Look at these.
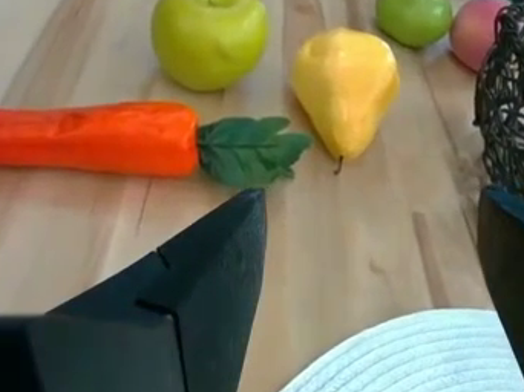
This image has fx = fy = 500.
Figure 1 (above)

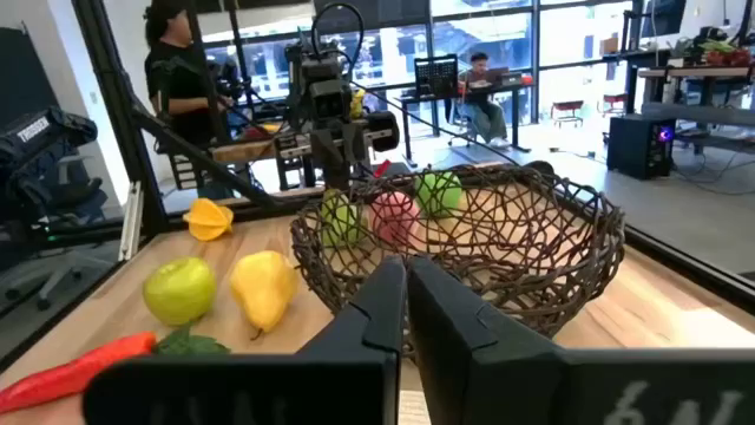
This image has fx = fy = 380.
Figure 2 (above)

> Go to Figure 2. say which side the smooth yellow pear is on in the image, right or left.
left
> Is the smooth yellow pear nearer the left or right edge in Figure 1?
right
